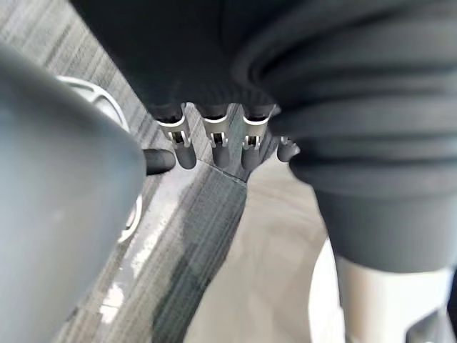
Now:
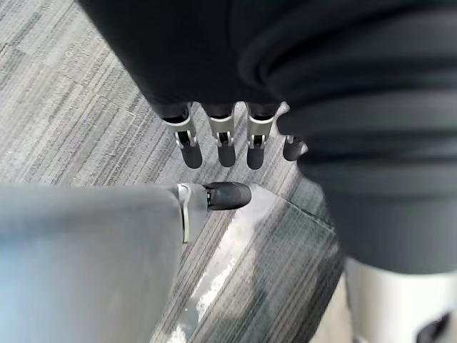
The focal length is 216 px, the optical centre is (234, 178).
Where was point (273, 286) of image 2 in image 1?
[202, 239]
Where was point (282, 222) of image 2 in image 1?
[206, 184]
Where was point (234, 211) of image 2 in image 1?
[161, 176]
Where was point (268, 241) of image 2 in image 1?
[195, 201]
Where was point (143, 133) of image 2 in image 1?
hidden
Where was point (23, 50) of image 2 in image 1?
out of view
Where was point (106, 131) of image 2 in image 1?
hidden
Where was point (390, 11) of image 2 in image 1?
on the gripper
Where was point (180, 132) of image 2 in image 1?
on the gripper
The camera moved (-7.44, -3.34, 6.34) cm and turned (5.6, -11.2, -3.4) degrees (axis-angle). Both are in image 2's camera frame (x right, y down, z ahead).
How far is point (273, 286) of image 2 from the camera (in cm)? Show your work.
In image 1: (202, 239)
Lens distortion: small
Without the rotation = (202, 239) rotated by (-5.6, 11.2, 3.4) degrees = (240, 261)
Parallax in x = 240 - 273 = -33 px
Pixels from centre = 240 - 234 = 6 px
Depth = (focal length * move right - pixels from centre * move ahead) / parallax = (216 * (-7.44) - 6 * 6.34) / (-33) = (-1607.04 - 38.04) / (-33) = -1645.08 / (-33) = 49.9 cm
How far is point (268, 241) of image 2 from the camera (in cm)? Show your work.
In image 1: (195, 201)
Lens distortion: small
Without the rotation = (195, 201) rotated by (-5.6, 11.2, 3.4) degrees = (235, 221)
Parallax in x = 235 - 268 = -33 px
Pixels from centre = 235 - 234 = 1 px
Depth = (focal length * move right - pixels from centre * move ahead) / parallax = (216 * (-7.44) - 1 * 6.34) / (-33) = (-1607.04 - 6.34) / (-33) = -1613.38 / (-33) = 48.9 cm
